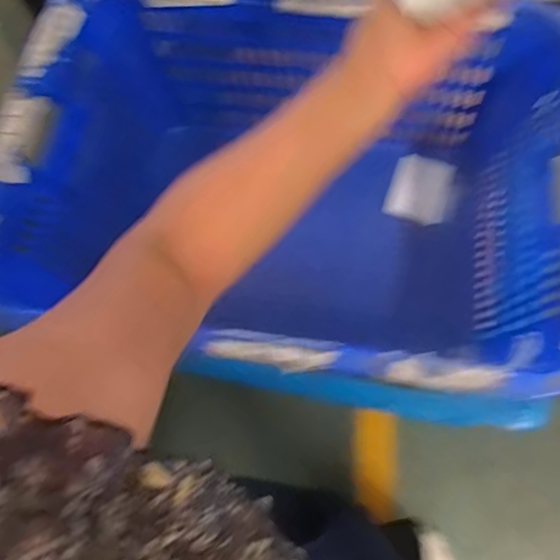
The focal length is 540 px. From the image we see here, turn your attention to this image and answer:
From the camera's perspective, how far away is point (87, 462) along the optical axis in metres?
0.21

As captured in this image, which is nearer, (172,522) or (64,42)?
(172,522)

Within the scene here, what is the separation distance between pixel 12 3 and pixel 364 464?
125.4cm

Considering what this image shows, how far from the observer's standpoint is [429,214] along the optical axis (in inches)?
37.40

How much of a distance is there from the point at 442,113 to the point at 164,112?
0.48m

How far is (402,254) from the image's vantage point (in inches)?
38.54

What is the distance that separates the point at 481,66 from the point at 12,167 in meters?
0.67

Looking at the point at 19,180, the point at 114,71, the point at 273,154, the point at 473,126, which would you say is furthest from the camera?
the point at 473,126

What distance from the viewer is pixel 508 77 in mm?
773

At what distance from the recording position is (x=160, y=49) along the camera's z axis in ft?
2.69

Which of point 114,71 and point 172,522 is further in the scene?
point 114,71

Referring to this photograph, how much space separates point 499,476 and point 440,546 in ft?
0.98

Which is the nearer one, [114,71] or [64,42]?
[64,42]

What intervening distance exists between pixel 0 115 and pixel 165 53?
28.7 cm

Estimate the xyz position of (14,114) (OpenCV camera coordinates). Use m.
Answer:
(-0.321, -0.207, 0.655)

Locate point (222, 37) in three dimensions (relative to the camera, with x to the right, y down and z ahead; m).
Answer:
(-0.089, -0.384, 0.800)

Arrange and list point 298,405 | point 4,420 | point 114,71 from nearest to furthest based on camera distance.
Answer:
point 4,420 → point 114,71 → point 298,405

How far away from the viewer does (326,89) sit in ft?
1.21

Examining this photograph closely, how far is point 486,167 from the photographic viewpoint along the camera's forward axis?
0.88 metres

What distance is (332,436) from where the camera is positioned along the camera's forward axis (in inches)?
49.41

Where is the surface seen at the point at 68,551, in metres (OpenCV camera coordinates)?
(-0.065, 0.083, 0.192)

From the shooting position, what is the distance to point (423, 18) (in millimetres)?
334

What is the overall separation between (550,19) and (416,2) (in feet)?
1.47
